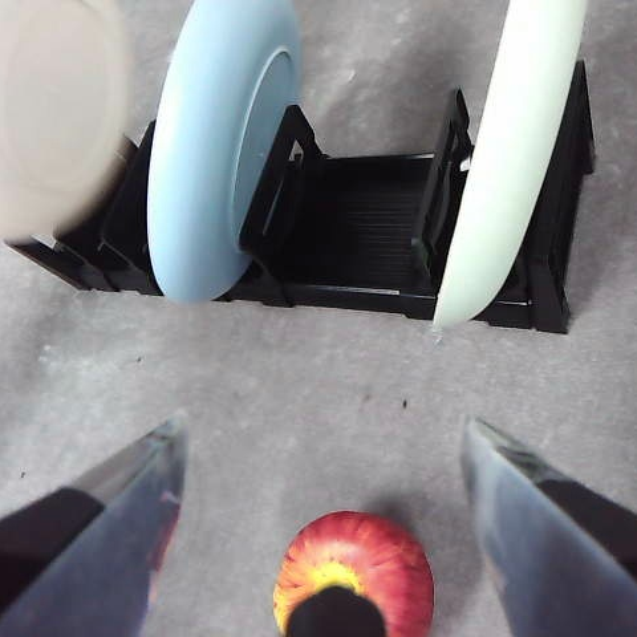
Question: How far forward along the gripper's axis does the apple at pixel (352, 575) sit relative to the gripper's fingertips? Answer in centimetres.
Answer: 8.6 cm.

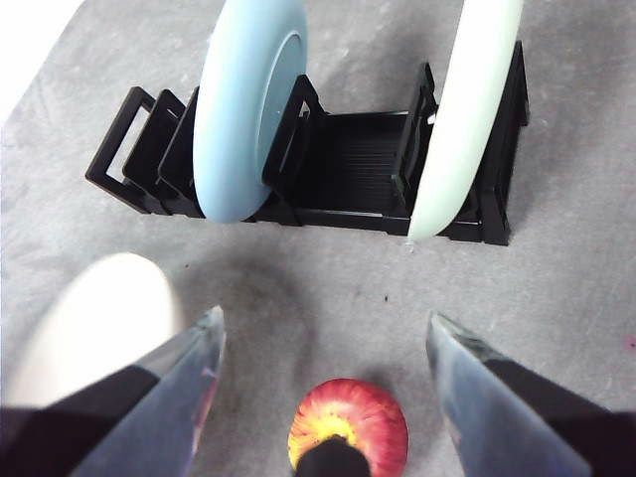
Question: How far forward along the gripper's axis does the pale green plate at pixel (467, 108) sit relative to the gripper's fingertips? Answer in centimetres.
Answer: 9.4 cm.

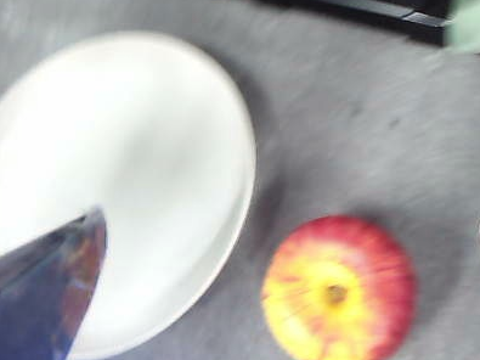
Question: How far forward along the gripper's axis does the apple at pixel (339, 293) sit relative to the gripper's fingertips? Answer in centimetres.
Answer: 8.0 cm.

